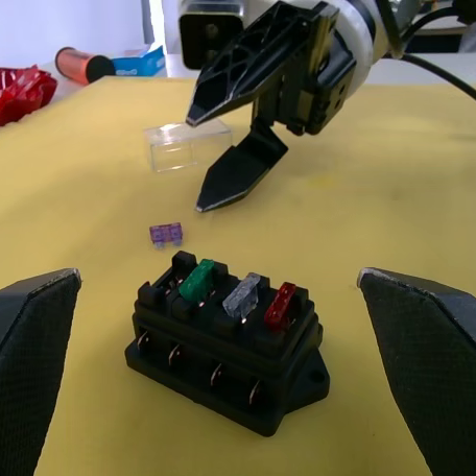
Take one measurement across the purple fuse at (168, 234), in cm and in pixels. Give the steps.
Physical size ~ 1.8 cm
Opposite edges: (151, 237), (182, 233)
Size in the image = sqrt((182 - 151)**2 + (237 - 233)**2) = 31 px
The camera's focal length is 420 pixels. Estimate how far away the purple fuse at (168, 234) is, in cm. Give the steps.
Depth = focal length * physical size / size in the image = 420 * 1.8 / 31 = 24.4 cm
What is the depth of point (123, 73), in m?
0.647
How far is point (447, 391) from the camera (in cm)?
7.0
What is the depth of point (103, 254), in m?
0.236
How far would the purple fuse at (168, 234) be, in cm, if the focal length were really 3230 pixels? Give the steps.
Depth = focal length * physical size / size in the image = 3230 * 1.8 / 31 = 187.5 cm
